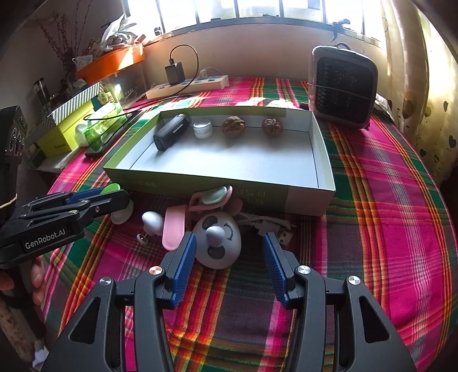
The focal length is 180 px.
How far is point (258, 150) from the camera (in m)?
0.207
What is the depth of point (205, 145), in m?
0.227
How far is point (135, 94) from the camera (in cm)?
51.8
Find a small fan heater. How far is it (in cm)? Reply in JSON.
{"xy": [342, 85], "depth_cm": 18.5}
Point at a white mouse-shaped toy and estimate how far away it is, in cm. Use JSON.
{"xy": [219, 241], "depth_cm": 11.8}
